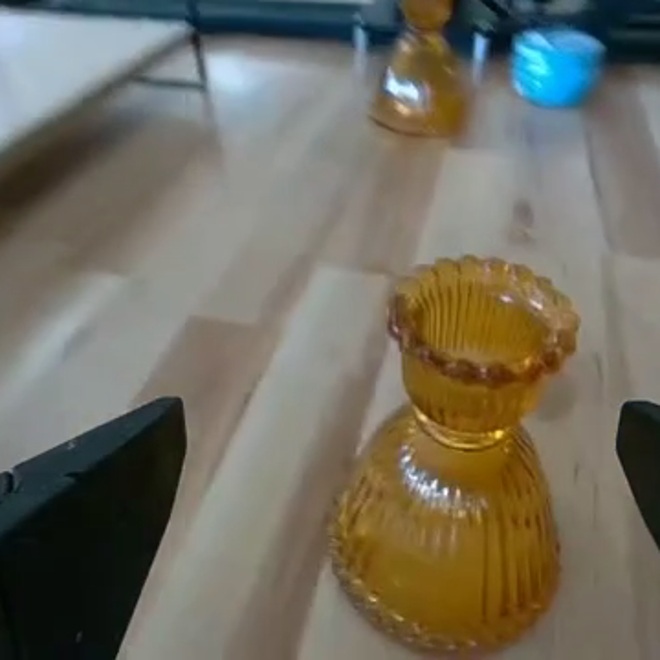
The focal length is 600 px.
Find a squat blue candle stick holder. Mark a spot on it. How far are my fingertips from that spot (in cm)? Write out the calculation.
Where the fingertips would meet: pixel (405, 438), depth ≈ 11.0 cm
Squat blue candle stick holder: pixel (556, 61), depth ≈ 43.2 cm
Ahead = object depth - fingertip depth = 43.2 - 11.0 = 32.2 cm
Right of the fingertips ≈ 14.1 cm
Down from the fingertips ≈ -21.9 cm
Total distance = sqrt(ahead^2 + right^2 + down^2) = sqrt(32.2^2 + 14.1^2 + (-21.9)^2) = 41.4 cm
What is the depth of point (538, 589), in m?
0.163
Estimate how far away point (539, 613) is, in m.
0.165
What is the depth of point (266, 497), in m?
0.205
